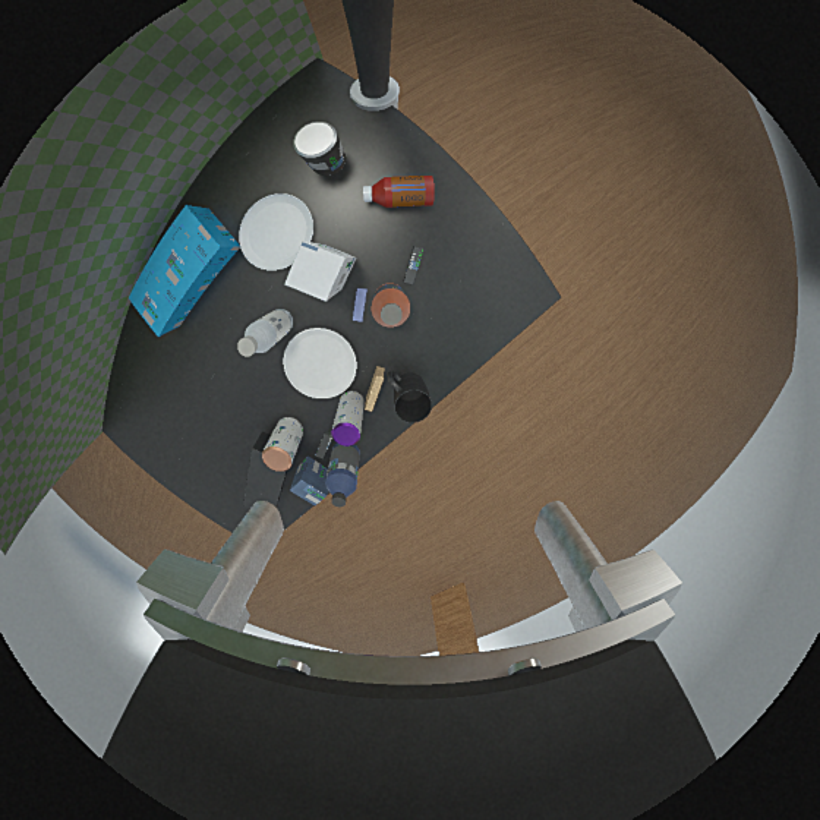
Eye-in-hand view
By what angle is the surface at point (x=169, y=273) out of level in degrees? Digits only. 0
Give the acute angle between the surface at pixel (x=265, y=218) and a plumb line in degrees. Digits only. 90
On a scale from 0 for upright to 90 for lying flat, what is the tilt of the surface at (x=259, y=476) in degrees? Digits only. 90
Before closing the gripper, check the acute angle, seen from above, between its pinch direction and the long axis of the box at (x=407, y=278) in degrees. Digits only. 74
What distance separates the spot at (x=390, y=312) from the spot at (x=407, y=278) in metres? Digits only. 0.158
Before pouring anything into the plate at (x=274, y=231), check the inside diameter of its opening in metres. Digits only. 0.149
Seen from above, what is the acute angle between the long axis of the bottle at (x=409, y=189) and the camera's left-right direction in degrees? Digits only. 3
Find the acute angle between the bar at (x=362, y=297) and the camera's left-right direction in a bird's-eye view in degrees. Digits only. 79
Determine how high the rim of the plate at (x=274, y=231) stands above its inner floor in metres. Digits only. 0.012
